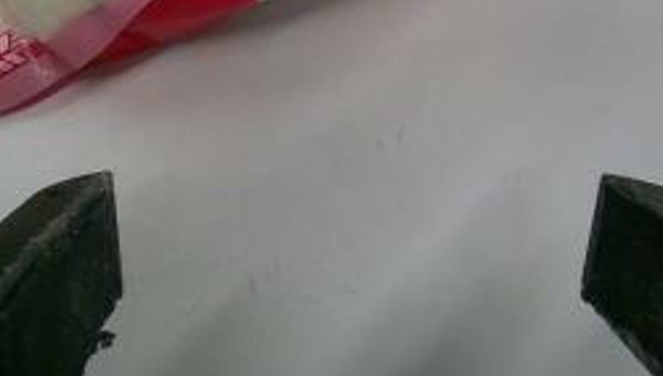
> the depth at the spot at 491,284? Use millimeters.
139 mm
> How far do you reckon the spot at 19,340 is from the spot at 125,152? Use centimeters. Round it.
9 cm
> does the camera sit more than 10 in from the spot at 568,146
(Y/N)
N
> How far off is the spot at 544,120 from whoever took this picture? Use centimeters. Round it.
16 cm
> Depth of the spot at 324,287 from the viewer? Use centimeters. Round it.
14 cm
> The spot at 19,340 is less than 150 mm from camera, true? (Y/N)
Y
